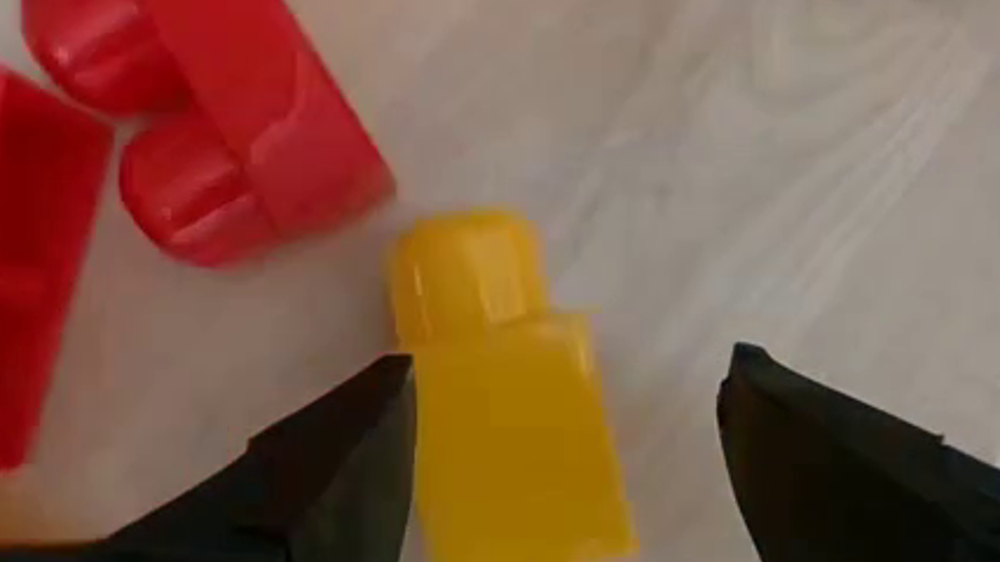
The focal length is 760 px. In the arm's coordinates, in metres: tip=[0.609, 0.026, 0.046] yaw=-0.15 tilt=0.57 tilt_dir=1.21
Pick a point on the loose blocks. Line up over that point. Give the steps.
Loose blocks: at (490, 401)
Going straight down, the gripper lands at: (558, 382)
Gap right in the picture ≈ -0.010 m
Gap up in the picture ≈ -0.002 m
Picture right, in the arm's axes = (cos(yaw), sin(yaw)) = (cos(-0.15), sin(-0.15)) = (0.989, -0.149)
Picture up, in the arm's axes = (-sin(yaw), cos(yaw)) = (0.149, 0.989)
Move = gap right × picture right + gap up × picture up = -0.010 × (0.989, -0.149) + (-0.002) × (0.149, 0.989) = (-0.010, 0.000) m
Target = tip + move = (0.609, 0.026) + (-0.010, 0.000) = (0.599, 0.026) m
Distance to move = √((-0.010)² + 0.000²) = 0.010 m
Lined up before moving (within 0.02 m)? 0.010 < 0.02, so yes
